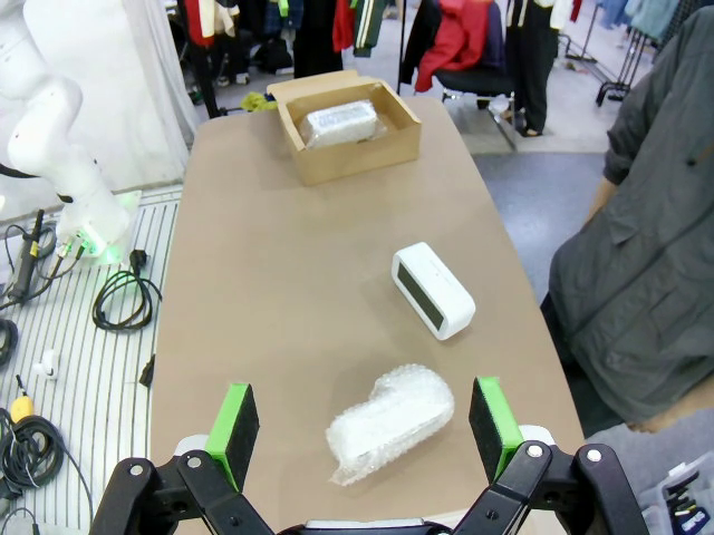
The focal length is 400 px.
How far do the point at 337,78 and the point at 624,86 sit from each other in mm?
3119

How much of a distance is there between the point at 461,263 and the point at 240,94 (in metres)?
2.52

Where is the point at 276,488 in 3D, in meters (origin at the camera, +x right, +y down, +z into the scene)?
(-0.102, 0.266, 0.454)

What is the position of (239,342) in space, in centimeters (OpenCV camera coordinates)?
(-17.3, 9.8, 57.4)

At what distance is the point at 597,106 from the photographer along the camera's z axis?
106.57 inches

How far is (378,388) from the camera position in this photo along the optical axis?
1.506 ft

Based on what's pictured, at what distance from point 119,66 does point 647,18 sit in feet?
12.45

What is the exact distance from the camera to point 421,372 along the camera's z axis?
1.520 ft

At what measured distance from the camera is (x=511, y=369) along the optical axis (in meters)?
0.54

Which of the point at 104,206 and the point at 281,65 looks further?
the point at 281,65

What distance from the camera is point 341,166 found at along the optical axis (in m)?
0.75

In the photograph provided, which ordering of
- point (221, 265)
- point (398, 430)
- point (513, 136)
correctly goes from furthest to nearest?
1. point (513, 136)
2. point (221, 265)
3. point (398, 430)

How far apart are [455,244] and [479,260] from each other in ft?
0.16

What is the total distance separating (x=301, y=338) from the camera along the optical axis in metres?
0.58

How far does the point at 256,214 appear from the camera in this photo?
2.358ft

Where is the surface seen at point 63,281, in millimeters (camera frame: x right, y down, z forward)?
(-712, 13, 803)

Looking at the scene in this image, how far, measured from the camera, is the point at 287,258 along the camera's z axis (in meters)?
0.66

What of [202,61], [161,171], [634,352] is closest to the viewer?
[634,352]

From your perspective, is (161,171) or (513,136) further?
(513,136)

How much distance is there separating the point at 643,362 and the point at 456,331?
305 millimetres

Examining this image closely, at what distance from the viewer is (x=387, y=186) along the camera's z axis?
75.4cm

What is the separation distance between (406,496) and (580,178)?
2312mm

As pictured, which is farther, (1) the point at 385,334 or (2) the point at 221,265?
(2) the point at 221,265
